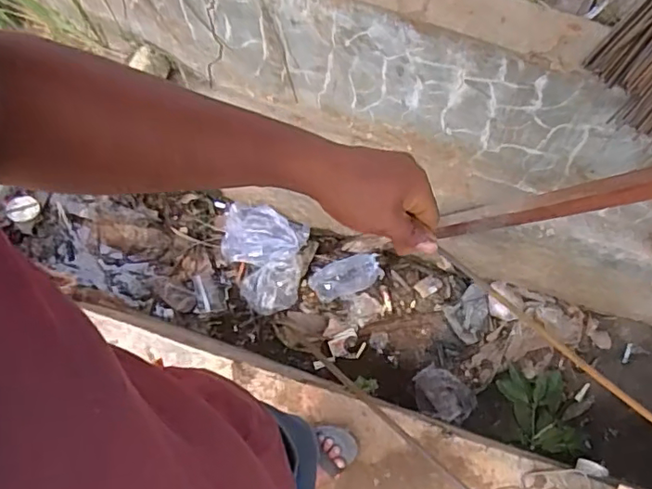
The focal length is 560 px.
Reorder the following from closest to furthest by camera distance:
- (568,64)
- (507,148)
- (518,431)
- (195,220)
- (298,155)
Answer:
(298,155)
(568,64)
(507,148)
(518,431)
(195,220)

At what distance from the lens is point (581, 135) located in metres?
1.120

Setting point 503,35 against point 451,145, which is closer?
point 503,35

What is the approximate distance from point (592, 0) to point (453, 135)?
418 mm

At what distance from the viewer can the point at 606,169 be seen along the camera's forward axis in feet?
3.893

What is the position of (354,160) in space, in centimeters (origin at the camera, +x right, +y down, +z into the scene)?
(2.3, -6.5, 44.0)

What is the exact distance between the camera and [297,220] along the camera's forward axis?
6.183ft

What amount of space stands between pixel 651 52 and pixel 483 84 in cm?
31.3

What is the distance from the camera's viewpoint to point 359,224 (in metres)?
0.438

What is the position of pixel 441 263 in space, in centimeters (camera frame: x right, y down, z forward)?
(39.0, 6.6, 186.2)

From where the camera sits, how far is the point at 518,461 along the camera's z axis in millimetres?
1207

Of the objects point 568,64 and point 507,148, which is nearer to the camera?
point 568,64

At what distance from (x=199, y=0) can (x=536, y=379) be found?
1383 mm

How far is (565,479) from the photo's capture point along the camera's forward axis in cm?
117.1

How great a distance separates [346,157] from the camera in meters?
0.437

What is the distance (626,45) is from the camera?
37.46 inches

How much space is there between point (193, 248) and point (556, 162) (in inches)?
48.68

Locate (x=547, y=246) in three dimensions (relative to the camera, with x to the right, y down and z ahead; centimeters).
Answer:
(59.6, 0.5, 144.6)

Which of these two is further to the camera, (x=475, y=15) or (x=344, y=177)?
(x=475, y=15)

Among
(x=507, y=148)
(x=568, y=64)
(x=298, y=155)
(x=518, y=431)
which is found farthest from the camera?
(x=518, y=431)

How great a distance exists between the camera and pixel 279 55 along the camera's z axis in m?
1.332

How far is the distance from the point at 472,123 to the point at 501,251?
1.532 ft

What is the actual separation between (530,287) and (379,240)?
0.506 m
